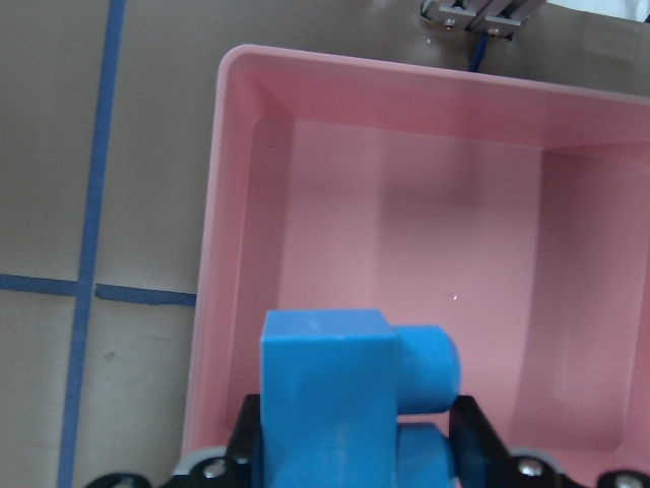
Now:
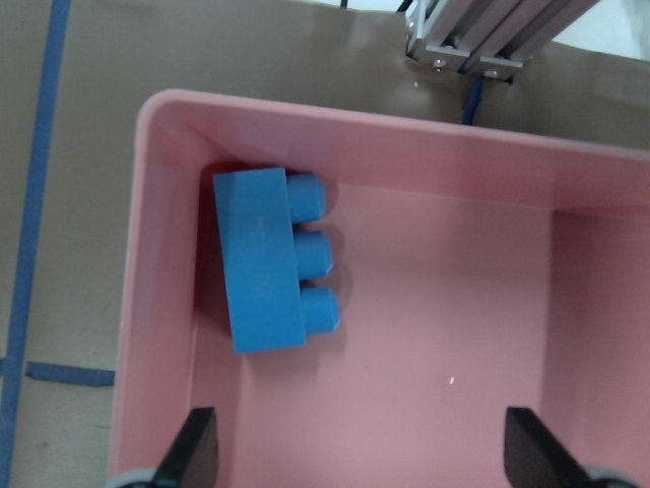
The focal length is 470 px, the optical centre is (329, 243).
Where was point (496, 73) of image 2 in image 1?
[497, 31]
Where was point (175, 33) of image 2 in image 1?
out of view
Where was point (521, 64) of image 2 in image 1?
[520, 23]
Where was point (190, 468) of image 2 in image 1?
on the gripper
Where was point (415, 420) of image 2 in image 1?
hidden
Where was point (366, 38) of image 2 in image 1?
out of view
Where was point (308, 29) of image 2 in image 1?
out of view
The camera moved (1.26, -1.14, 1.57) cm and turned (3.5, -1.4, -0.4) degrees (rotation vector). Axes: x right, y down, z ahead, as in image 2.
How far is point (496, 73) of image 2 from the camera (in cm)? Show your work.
Same point in image 1: (497, 31)
Lens distortion: small
Without the rotation = (497, 31) rotated by (-3.5, 1.4, 0.4) degrees = (507, 64)
Shift in x = 507 - 496 = 11 px
Pixels from centre = 507 - 329 = 178 px
Depth = (focal length * move right - pixels from centre * move ahead) / shift = (470 * 1.26 - 178 * 1.57) / 11 = (592.2 - 279.46) / 11 = 312.74 / 11 = 28.4 cm
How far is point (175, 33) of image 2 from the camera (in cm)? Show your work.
Same point in image 1: out of view, so can't triangulate
Depth by eye: about 28.9 cm
